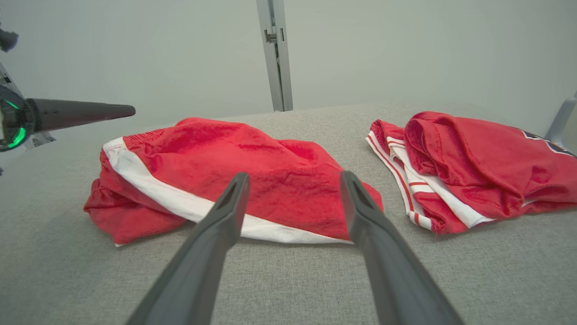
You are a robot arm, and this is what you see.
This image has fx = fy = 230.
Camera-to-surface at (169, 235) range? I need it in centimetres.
23.8 cm

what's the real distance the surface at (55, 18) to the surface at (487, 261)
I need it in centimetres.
118.2 cm

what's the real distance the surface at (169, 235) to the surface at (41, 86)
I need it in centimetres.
105.8 cm

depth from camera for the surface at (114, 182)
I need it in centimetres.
23.7 cm

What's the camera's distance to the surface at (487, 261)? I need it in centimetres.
19.1 cm

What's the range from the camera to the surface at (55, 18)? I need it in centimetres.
67.7 cm

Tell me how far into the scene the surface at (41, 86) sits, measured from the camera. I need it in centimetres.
80.6 cm

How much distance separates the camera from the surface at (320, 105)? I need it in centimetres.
81.9 cm

